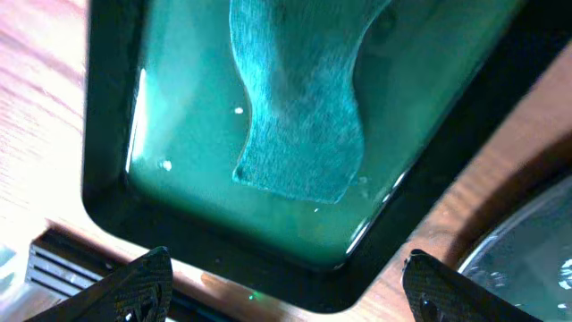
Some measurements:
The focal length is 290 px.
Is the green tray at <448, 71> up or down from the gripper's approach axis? up
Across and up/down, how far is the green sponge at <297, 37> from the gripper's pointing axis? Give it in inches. 0.2 in to the right and 2.6 in up
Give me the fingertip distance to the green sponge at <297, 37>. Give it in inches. approx. 3.8 in
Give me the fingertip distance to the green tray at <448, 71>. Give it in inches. approx. 5.2 in
